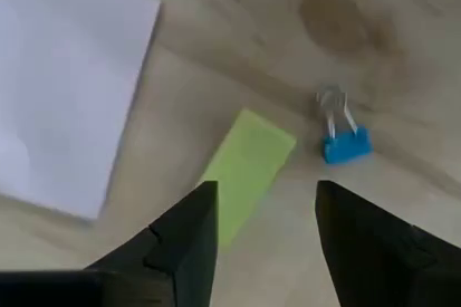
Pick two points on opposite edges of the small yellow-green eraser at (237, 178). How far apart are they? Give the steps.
True size ≈ 2.1 cm
Edge pixels: (211, 162), (263, 194)
Apparent size = √((263 − 211)² + (194 − 162)²) = 61 px
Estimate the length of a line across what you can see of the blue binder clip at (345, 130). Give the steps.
True size ≈ 2.4 cm
Edge pixels: (340, 89), (349, 160)
Apparent size = √((349 − 340)² + (160 − 89)²) = 72 px
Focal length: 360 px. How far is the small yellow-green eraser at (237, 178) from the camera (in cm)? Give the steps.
Distance = focal length × true size ÷ apparent size = 360 × 2.1 ÷ 61 = 12.4 cm
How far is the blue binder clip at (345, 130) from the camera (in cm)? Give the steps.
Distance = focal length × true size ÷ apparent size = 360 × 2.4 ÷ 72 = 12.0 cm
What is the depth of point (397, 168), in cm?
12.5
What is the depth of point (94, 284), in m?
0.034
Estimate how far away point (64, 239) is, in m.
0.129
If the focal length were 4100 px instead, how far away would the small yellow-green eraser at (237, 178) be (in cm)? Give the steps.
Distance = focal length × true size ÷ apparent size = 4100 × 2.1 ÷ 61 = 141.1 cm
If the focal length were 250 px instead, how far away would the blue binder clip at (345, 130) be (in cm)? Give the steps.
Distance = focal length × true size ÷ apparent size = 250 × 2.4 ÷ 72 = 8.3 cm
